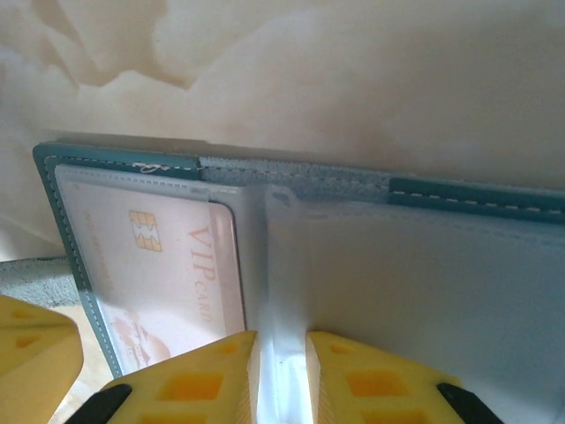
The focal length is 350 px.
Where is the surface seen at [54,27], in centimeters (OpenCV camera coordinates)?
(-5.6, -4.6, 8.4)

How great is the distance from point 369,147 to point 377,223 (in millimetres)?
16

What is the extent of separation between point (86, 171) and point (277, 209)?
0.057 metres

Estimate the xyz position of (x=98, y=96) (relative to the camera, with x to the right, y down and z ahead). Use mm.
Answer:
(-47, -31, 88)

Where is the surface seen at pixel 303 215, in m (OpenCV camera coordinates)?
(0.005, 0.000, 0.079)

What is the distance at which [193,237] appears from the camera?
3.59 inches

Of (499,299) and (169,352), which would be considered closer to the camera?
(499,299)

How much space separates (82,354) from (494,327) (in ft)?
0.356

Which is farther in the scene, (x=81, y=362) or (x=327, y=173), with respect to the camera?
(x=81, y=362)

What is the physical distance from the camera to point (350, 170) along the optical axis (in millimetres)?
71

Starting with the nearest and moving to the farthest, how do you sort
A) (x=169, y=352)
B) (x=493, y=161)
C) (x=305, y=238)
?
(x=493, y=161) < (x=305, y=238) < (x=169, y=352)

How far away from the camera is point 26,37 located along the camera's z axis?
89mm

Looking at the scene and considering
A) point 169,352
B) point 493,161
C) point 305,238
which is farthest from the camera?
point 169,352

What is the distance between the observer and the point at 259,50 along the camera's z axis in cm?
6.8

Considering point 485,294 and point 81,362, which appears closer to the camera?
point 485,294

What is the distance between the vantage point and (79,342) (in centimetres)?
9.9

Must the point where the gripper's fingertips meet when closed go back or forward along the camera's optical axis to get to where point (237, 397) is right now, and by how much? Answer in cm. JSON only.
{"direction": "back", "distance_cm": 3.3}

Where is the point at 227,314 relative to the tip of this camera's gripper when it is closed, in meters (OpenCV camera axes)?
(-0.016, -0.007, 0.006)

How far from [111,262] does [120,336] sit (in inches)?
1.31

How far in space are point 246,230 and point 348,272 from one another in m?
0.026

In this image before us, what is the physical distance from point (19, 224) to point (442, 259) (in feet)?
0.469

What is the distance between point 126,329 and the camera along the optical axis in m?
0.120

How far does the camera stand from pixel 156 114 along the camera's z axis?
84 mm

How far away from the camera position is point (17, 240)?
0.439 ft

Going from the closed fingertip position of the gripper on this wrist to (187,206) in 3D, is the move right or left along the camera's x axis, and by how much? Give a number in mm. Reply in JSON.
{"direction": "left", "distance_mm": 25}

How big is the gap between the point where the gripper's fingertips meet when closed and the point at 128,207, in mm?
57

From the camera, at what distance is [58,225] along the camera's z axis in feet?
0.358
